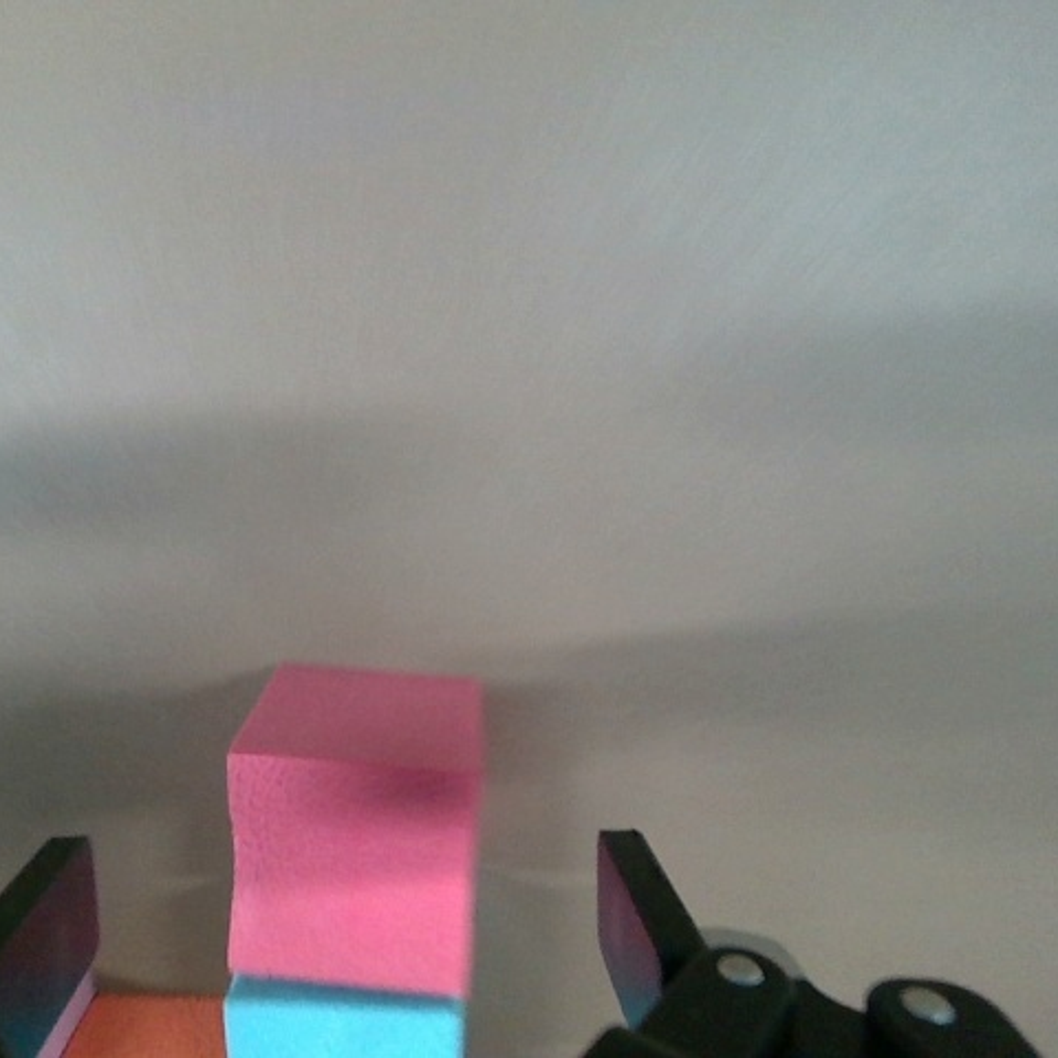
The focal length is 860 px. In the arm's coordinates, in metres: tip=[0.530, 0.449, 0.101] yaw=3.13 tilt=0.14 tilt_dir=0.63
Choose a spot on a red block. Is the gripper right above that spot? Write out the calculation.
Red block: at (355, 829)
Where the gripper would land: (378, 751)
Error right in the picture ≈ -0.005 m
Error up in the picture ≈ -0.016 m
Picture right, in the arm's axes = (cos(yaw), sin(yaw)) = (cos(3.13), sin(3.13)) = (-1.000, 0.012)
Picture up, in the arm's axes = (-sin(yaw), cos(yaw)) = (-0.012, -1.000)
Move = error right * picture right + error up * picture up = -0.005 * (-1.000, 0.012) + (-0.016) * (-0.012, -1.000) = (0.005, 0.016) m
Target = tip + move = (0.530, 0.449) + (0.005, 0.016) = (0.535, 0.465) m
Distance to move = sqrt(0.005^2 + 0.016^2) = 0.017 m
Lined up (within 0.02 m)? 0.017 < 0.02, so yes
